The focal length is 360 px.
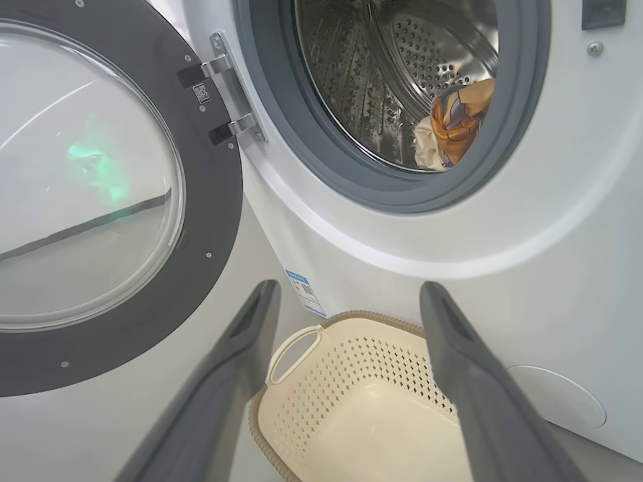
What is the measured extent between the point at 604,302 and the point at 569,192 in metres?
0.098

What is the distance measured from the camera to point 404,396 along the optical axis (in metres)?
0.529

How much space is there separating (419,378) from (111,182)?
47.4cm

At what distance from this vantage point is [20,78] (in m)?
0.357

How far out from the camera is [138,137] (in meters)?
0.422

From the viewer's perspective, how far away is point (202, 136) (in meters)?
0.462

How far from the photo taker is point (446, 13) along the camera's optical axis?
577mm

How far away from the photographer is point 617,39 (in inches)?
7.66

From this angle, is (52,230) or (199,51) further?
(199,51)

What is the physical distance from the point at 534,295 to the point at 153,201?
438 millimetres

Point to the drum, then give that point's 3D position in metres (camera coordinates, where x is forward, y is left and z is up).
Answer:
(398, 46), at (0.674, -0.144, 0.364)

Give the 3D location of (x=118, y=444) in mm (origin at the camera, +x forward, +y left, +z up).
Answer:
(616, 364, -364)

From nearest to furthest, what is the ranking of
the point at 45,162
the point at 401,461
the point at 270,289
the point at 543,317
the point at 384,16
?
1. the point at 270,289
2. the point at 543,317
3. the point at 45,162
4. the point at 401,461
5. the point at 384,16

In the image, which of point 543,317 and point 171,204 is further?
point 171,204

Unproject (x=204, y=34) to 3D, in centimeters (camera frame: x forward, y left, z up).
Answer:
(45.3, 14.5, 25.4)

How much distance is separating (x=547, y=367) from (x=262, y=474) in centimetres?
40.9

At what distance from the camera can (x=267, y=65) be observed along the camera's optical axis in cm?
42.9

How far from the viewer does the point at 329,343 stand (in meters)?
0.527
